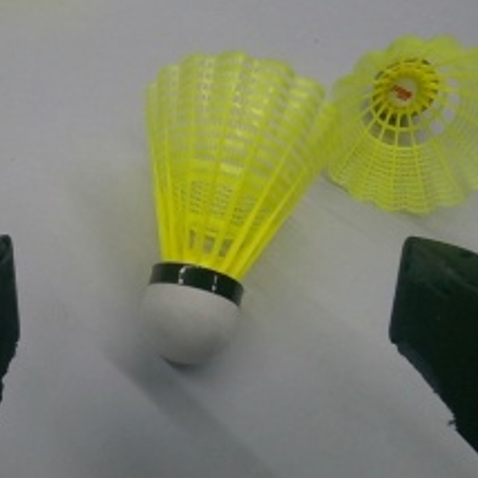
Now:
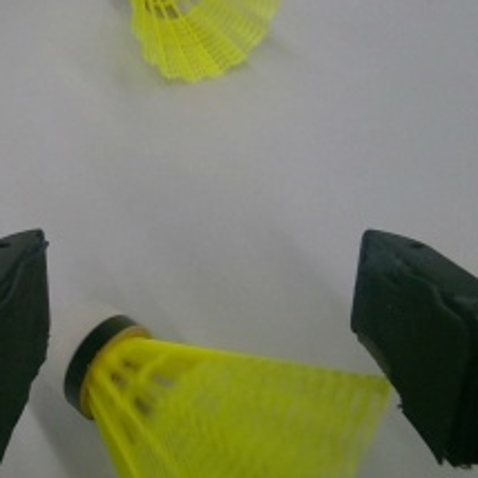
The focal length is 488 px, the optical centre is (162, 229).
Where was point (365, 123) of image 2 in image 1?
[168, 8]
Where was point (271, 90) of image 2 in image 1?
out of view
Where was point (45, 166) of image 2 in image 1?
out of view
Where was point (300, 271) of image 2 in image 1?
[122, 92]
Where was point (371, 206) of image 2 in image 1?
[175, 54]
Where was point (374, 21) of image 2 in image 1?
out of view
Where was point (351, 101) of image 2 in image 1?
out of view
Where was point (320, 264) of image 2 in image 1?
[137, 87]
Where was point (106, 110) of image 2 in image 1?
out of view
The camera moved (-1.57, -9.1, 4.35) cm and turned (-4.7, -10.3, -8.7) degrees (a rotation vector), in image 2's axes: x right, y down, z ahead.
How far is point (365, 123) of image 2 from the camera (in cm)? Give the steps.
Match in image 1: (168, 8)
Lens distortion: small
With the camera's turn undone = (168, 8) rotated by (4.7, 10.3, 8.7) degrees = (298, -38)
Shift in y = -38 − 123 = -161 px
Pixels from centre = -38 − 229 = -267 px
Depth = (focal length × move down − pixels from centre × move ahead) ÷ shift = (488 × (-9.1) − (-267) × 4.35) ÷ (-161) = (-4440.8 − (-1161.45)) ÷ (-161) = -3279.35 ÷ (-161) = 20.4 cm
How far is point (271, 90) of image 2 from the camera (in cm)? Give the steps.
Match in image 1: out of view, so can't triangulate
Estimated depth ≈ 20.8 cm
